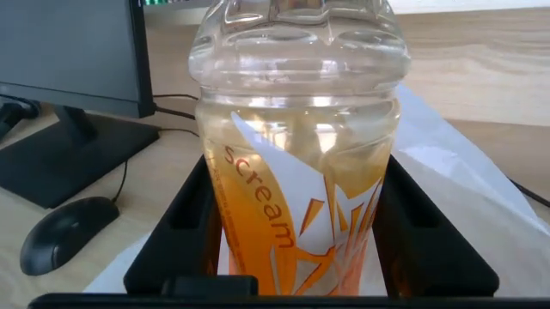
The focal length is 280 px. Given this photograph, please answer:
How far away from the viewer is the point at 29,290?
215mm

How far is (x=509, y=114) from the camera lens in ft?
1.063

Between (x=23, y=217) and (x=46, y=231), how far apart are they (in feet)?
0.269

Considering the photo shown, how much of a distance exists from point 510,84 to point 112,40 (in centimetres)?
39.4

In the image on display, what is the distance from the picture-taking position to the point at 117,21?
0.210m

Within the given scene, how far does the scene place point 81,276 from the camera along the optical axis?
22.0 centimetres

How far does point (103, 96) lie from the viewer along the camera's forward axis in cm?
24.3

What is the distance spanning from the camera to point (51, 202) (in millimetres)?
287

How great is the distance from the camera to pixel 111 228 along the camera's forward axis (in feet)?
0.849

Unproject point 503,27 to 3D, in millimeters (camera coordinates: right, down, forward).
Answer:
(228, -127, 279)

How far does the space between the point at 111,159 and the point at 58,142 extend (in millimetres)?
105

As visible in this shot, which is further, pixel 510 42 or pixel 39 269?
pixel 510 42

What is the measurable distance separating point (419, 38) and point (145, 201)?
1.124 feet

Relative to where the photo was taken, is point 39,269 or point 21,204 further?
point 21,204

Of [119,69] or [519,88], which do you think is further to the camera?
[519,88]

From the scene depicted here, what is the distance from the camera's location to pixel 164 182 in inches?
12.17

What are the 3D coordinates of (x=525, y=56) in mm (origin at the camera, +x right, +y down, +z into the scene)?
(257, -101, 287)

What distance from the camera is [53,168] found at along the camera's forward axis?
333 mm

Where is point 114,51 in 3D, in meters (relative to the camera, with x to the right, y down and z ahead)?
(-0.125, -0.082, 0.220)

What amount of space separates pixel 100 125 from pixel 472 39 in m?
0.482
